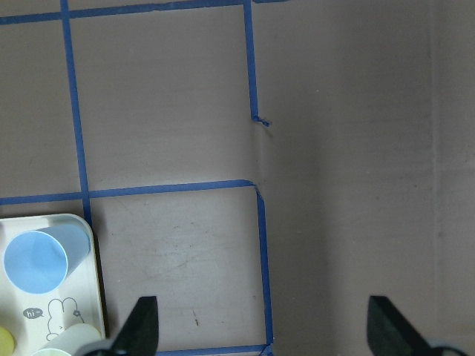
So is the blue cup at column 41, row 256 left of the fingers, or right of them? Left.
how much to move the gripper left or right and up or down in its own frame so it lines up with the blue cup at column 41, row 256 27.7 centimetres left / 7.8 centimetres down.
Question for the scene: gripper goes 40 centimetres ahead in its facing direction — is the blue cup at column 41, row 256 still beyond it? No.
